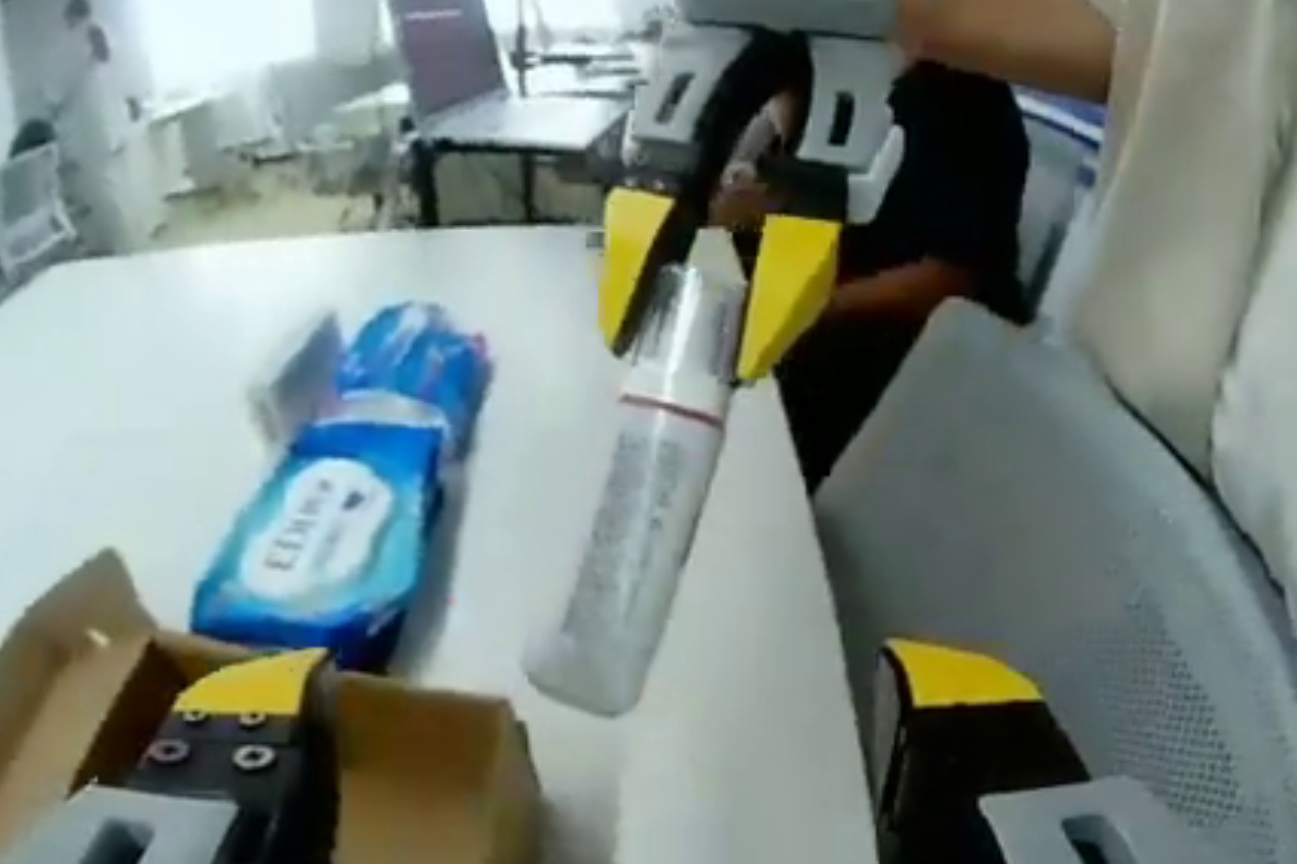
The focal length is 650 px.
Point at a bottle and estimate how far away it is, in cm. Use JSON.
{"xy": [590, 660], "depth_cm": 14.9}
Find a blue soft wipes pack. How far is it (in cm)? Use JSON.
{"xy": [318, 569], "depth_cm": 29.5}
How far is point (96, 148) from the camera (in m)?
2.395
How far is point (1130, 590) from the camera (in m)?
0.183
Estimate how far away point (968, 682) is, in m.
0.088
